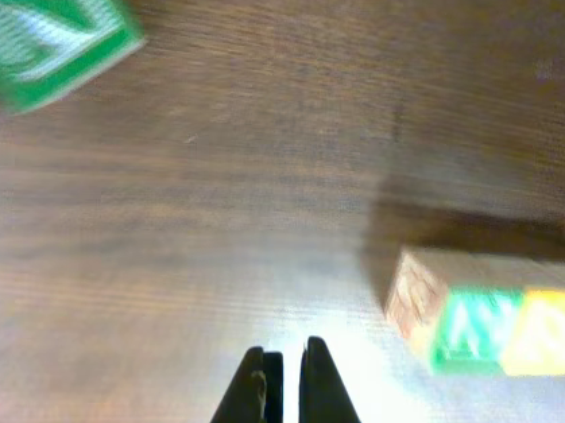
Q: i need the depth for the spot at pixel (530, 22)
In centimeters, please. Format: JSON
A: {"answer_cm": 14.5}
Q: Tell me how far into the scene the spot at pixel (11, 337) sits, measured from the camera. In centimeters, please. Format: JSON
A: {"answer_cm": 13.6}
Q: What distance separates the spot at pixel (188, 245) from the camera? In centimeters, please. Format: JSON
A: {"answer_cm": 14.0}
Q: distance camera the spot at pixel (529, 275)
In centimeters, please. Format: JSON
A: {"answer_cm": 15.9}
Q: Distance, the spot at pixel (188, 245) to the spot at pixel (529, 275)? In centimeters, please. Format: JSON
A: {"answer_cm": 12.2}
